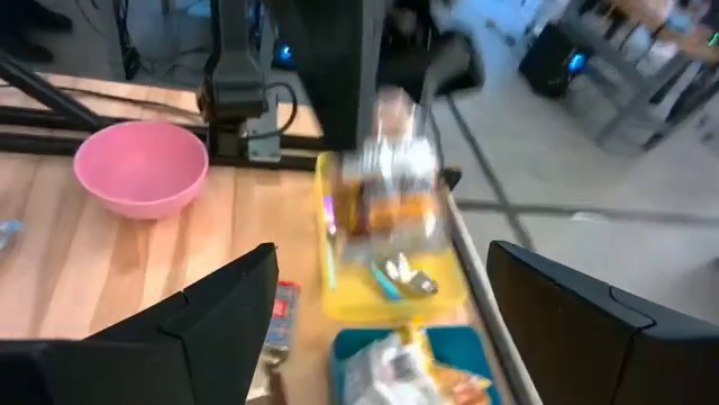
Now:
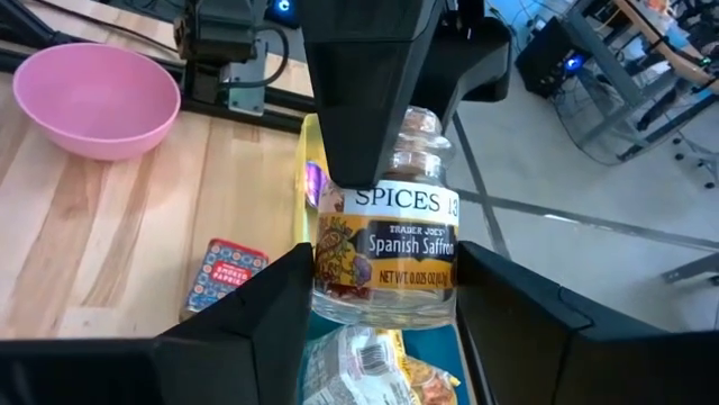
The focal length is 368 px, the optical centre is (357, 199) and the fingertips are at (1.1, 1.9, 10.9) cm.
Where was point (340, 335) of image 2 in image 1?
[371, 350]
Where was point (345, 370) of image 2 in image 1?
[379, 380]
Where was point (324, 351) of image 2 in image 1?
[358, 366]
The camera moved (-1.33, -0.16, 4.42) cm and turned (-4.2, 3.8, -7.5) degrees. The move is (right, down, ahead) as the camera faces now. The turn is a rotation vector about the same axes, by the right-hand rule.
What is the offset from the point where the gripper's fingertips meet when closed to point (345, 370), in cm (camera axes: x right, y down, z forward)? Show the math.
Same point in image 1: (379, 380)
Lens distortion: small
With the camera's turn undone = (379, 380) rotated by (4.2, -3.8, 7.5) degrees = (333, 347)
Parallax in y = 347 - 370 = -23 px
Pixels from centre = 347 - 199 = 148 px
Depth = (focal length × move down - pixels from centre × move ahead) / parallax = (368 × (-0.16) - 148 × 4.42) / (-23) = (-58.88 - 654.16) / (-23) = -713.04 / (-23) = 31.0 cm
Right of the camera = (x - centre x) × depth / focal length = (345 - 357) × 31.0 / 368 = -1.0 cm
Down from the camera = (y - centre y) × depth / focal length = (370 - 199) × 31.0 / 368 = 14.4 cm
Offset = (right, down, depth) - fingertips = (-1.0, 14.4, 31.0) - (1.1, 1.9, 10.9) = (-2.1, 12.5, 20.1) cm
If I closed now, would that point be between the fingertips? no
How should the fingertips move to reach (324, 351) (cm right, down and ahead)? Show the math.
Same point in image 1: (358, 366)
Lens distortion: small
With the camera's turn undone = (358, 366) rotated by (4.2, -3.8, 7.5) degrees = (314, 332)
Parallax in y = 332 - 351 = -19 px
Pixels from centre = 332 - 199 = 133 px
Depth = (focal length × move down - pixels from centre × move ahead) / parallax = (368 × (-0.16) - 133 × 4.42) / (-19) = (-58.88 - 587.86) / (-19) = -646.74 / (-19) = 34.0 cm
Right of the camera = (x - centre x) × depth / focal length = (324 - 357) × 34.0 / 368 = -3.0 cm
Down from the camera = (y - centre y) × depth / focal length = (351 - 199) × 34.0 / 368 = 14.0 cm
Offset = (right, down, depth) - fingertips = (-3.0, 14.0, 34.0) - (1.1, 1.9, 10.9) = (-4.1, 12.1, 23.1) cm
If I closed now, would that point be between the fingertips? no
